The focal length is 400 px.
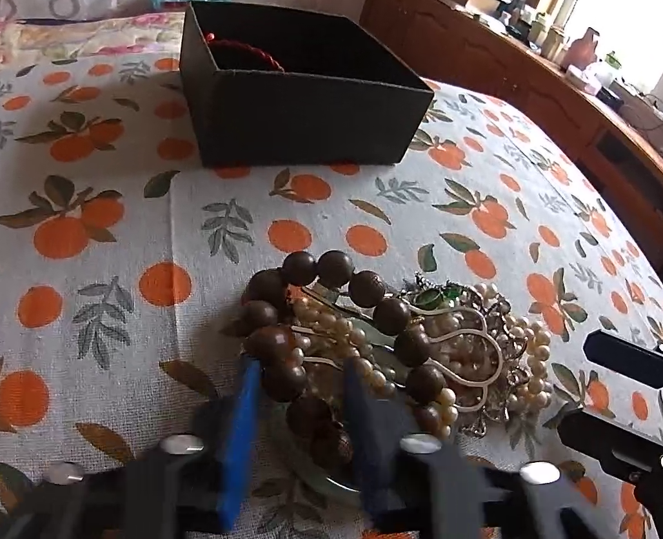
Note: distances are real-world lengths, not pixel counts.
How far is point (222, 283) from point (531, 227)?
0.220 meters

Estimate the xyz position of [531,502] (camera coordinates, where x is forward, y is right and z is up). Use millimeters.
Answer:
(60, 40, -45)

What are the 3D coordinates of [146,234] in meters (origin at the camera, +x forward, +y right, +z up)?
(0.159, -0.080, 0.015)

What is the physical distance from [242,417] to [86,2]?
2103mm

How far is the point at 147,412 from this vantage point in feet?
0.376

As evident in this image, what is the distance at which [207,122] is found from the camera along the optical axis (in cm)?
17.7

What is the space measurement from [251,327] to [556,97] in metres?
1.453

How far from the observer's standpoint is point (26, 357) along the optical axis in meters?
0.108

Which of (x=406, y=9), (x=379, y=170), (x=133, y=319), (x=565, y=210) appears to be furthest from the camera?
(x=406, y=9)

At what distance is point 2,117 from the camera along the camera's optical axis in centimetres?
17.6

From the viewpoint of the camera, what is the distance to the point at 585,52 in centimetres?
116.0

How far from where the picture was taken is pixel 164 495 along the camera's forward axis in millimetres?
59

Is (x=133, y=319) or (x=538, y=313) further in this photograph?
(x=538, y=313)

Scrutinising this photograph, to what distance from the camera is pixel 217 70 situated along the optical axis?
0.504 ft

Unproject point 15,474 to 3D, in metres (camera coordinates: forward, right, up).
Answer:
(0.083, -0.099, -0.066)

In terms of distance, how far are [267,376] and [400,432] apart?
49 mm

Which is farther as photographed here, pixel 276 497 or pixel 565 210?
pixel 565 210

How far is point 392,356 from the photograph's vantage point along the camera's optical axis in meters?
0.140

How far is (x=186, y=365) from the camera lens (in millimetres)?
130

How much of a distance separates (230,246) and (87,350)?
7.6 cm

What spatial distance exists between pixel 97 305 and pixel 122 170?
8.2 centimetres

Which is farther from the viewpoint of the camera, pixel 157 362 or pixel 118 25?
pixel 118 25

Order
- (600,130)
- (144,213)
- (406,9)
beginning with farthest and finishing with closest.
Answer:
1. (406,9)
2. (600,130)
3. (144,213)
